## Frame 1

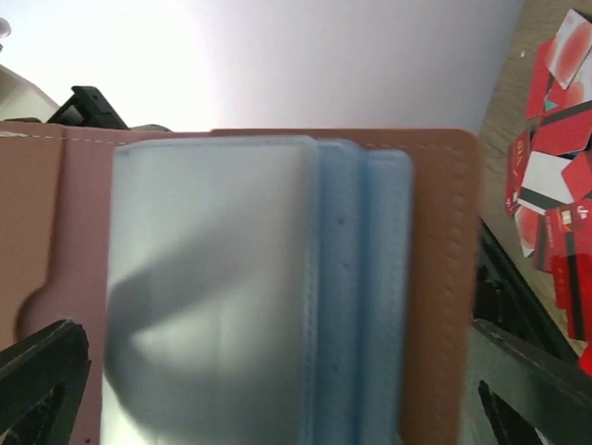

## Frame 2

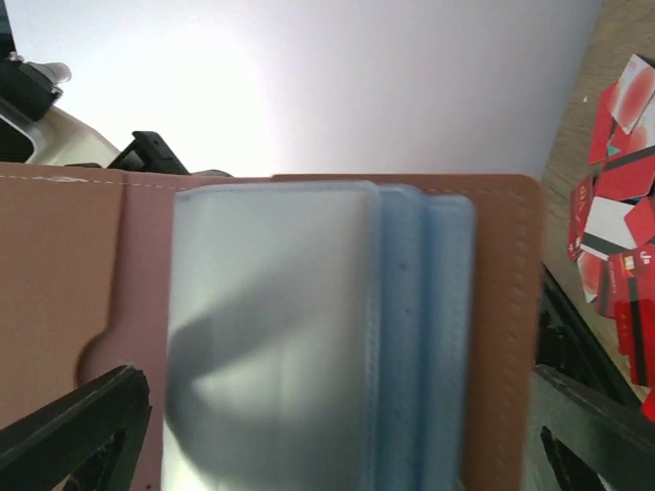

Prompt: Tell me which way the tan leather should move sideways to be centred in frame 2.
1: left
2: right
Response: 1: left

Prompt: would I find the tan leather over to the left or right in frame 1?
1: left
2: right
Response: 2: right

